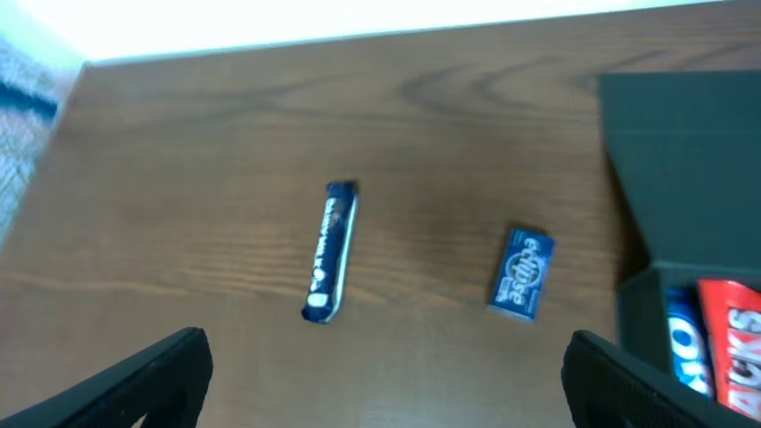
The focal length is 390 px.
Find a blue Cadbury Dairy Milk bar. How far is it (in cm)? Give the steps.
Location: (337, 227)
Edges: (318, 323), (346, 182)
Size in pixels = √((346 − 318)² + (323 − 182)²) = 144 px
Physical size ≈ 14.7 cm
Depth = focal length × physical size / size in pixels = 390 × 14.7 / 144 = 39.8 cm
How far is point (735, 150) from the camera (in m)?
0.354
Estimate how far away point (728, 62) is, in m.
0.406
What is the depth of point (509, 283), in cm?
33.9
